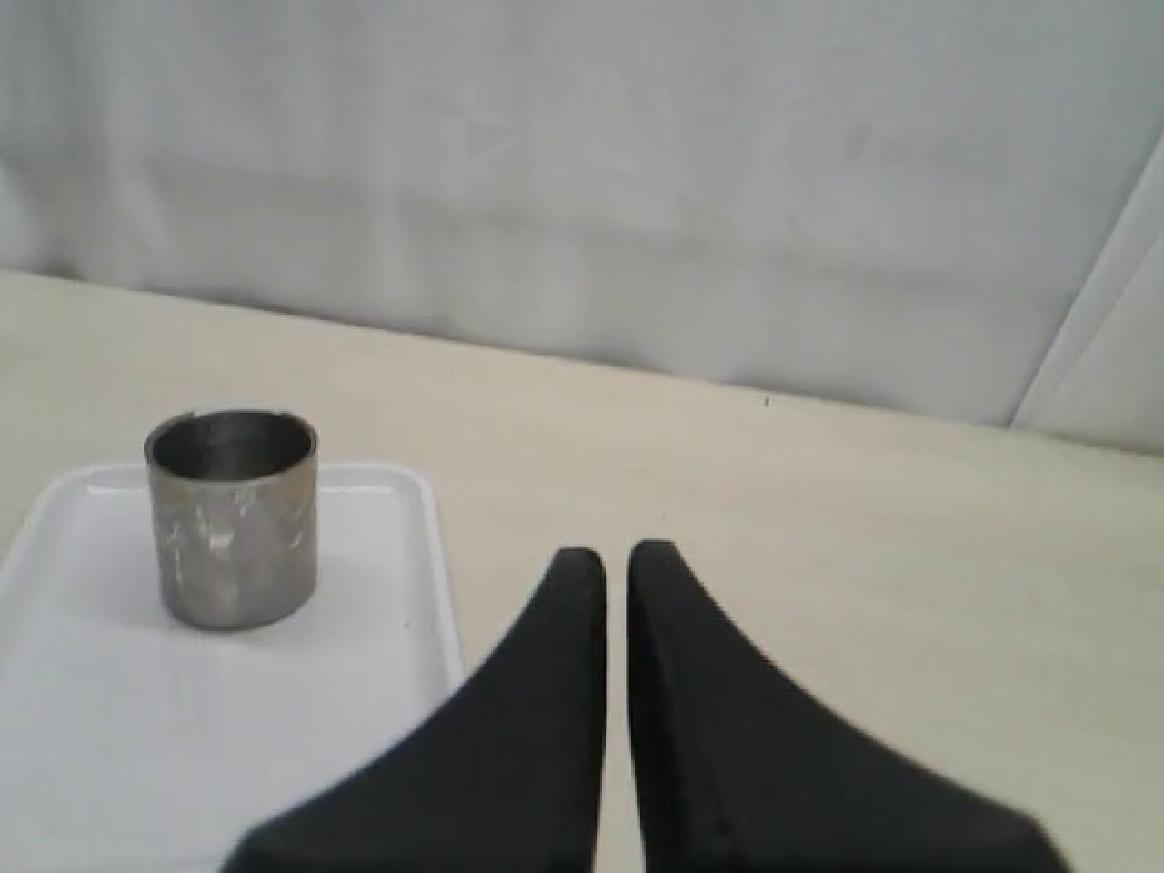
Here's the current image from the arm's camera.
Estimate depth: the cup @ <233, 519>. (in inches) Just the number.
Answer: 15.2
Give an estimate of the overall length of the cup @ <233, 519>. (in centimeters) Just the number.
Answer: 10.4
